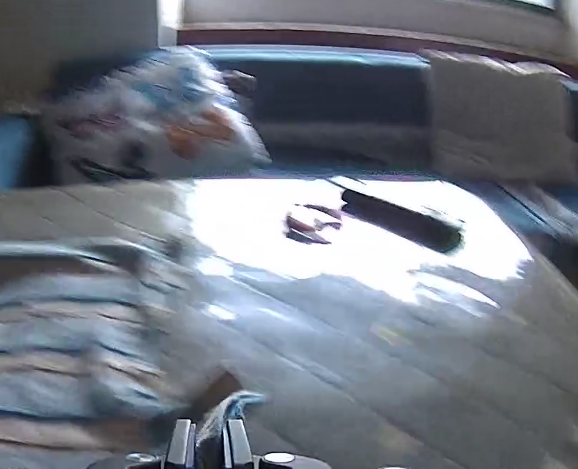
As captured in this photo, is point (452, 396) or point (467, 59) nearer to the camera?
point (452, 396)

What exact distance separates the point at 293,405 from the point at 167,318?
130 millimetres

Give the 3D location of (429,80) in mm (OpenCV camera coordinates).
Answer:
(534, -581, 1907)

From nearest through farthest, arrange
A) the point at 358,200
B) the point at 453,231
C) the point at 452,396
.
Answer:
the point at 452,396, the point at 453,231, the point at 358,200

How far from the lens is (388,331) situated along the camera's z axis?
39.3 centimetres

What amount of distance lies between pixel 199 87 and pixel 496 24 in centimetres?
177.9

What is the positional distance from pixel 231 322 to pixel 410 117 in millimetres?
1740

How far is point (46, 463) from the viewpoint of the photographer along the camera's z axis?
246 mm

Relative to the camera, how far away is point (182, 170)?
1580mm

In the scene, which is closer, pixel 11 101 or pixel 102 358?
pixel 102 358

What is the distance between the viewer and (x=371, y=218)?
1.921 feet

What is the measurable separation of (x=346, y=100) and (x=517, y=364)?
1695mm

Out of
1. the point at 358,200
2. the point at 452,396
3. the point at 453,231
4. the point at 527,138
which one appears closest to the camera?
the point at 452,396

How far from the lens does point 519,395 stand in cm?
32.9

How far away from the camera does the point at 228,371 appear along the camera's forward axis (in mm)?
339

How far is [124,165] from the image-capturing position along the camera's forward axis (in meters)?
1.529

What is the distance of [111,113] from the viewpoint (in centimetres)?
159.5

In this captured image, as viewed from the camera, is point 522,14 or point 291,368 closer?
point 291,368

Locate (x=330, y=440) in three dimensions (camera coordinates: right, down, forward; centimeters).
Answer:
(2.6, 11.6, 28.9)

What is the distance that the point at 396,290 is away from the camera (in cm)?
44.9

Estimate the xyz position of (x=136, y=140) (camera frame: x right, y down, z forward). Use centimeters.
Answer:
(-45.1, -29.0, 155.3)

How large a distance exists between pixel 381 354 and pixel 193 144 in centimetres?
132.3

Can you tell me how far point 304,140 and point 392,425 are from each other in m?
1.729
